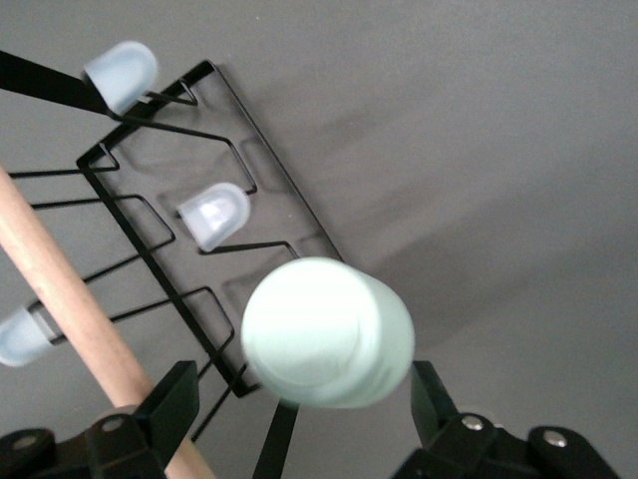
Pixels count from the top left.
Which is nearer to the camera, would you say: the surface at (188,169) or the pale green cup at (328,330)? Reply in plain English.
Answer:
The pale green cup at (328,330), it seems.
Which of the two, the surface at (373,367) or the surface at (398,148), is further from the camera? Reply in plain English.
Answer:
My answer is the surface at (398,148).
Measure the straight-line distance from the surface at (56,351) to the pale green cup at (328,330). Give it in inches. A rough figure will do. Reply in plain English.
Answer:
~12 inches
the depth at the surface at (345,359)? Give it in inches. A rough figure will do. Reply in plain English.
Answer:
Around 5 inches.
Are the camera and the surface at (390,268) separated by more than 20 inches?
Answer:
no
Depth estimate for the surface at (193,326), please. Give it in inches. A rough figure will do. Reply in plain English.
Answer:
12 inches.
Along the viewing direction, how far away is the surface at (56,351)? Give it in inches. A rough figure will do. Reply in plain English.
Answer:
I'd say 13 inches.
